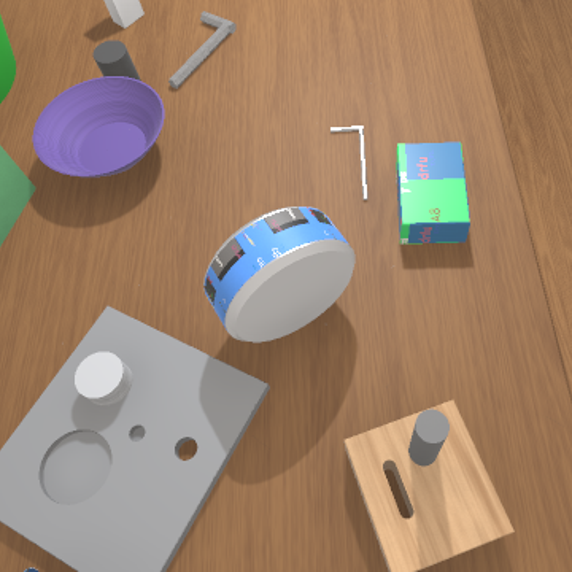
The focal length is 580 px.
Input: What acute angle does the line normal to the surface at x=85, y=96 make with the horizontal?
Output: 37°
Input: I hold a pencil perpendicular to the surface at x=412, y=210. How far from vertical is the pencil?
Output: 0°
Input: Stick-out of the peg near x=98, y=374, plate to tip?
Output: 0.6 in
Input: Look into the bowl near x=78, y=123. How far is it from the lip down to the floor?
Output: 1.0 in
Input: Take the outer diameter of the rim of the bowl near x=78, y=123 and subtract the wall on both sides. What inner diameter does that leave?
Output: 3.6 in
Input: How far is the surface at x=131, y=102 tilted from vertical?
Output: 41°
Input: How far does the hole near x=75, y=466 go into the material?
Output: 0.2 in
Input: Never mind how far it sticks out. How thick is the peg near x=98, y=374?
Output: 1.1 in
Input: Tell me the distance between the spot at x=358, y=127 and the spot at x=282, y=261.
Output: 7.3 in
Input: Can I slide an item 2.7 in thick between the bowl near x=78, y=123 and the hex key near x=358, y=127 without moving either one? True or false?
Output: true
